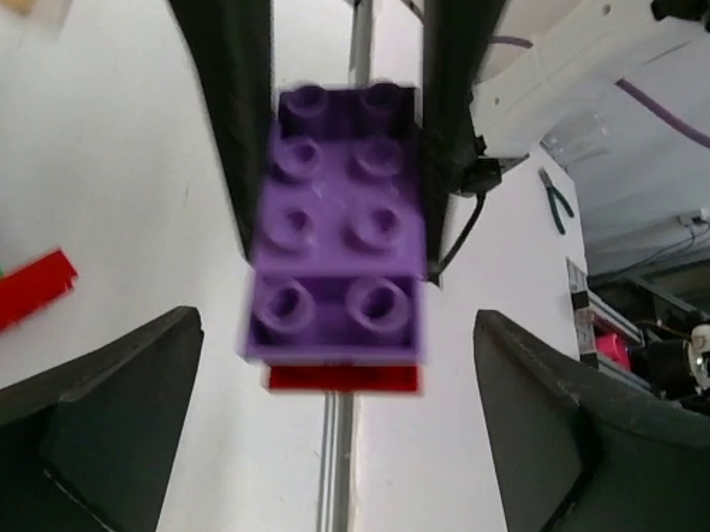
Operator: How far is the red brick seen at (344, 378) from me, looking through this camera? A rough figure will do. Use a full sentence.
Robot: The picture puts the red brick seen at (344, 378) at a depth of 11 centimeters.
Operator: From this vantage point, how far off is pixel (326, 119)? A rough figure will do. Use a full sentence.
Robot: The camera is separated from pixel (326, 119) by 12 centimeters.
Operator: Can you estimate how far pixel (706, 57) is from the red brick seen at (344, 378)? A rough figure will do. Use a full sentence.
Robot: The actual distance between the red brick seen at (344, 378) and pixel (706, 57) is close to 103 centimeters.
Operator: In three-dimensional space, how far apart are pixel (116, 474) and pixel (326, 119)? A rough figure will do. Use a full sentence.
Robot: The vector from pixel (116, 474) to pixel (326, 119) has a length of 8 centimeters.
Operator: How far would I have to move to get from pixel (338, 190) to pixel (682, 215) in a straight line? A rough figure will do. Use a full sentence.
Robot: The distance of pixel (338, 190) from pixel (682, 215) is about 271 centimeters.
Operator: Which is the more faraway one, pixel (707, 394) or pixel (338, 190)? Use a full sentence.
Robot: Of the pair pixel (707, 394) and pixel (338, 190), the one farther out is pixel (707, 394).
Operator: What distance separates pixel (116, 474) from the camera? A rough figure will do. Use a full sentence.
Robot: In camera coordinates, pixel (116, 474) has a depth of 10 centimeters.
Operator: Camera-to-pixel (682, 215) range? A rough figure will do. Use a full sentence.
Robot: Pixel (682, 215) appears at a camera distance of 240 centimeters.
